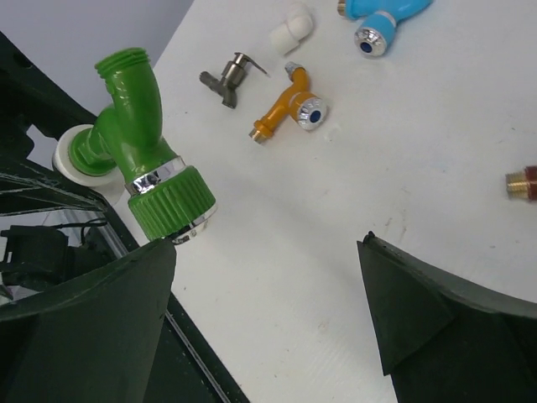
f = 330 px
If I want to set a napkin beside the green faucet at 172,203 on the side facing the blue faucet at 375,34, which side of the green faucet at 172,203 is that in the image, left or right?
(A) right
(B) left
(A)
Which half, bottom or top, does the blue faucet at 375,34 occupy after the frame is given a three-quarter turn clockwise?
(A) top
(B) bottom
(A)
Which vertical edge of the frame is the closest one to the green faucet at 172,203, left or right?
(A) right
(B) left
(B)
If the gripper traveled in a straight line from the camera to each object, which trip would be shorter, the green faucet at 172,203 or the blue faucet at 375,34?
(A) the green faucet
(B) the blue faucet
(A)
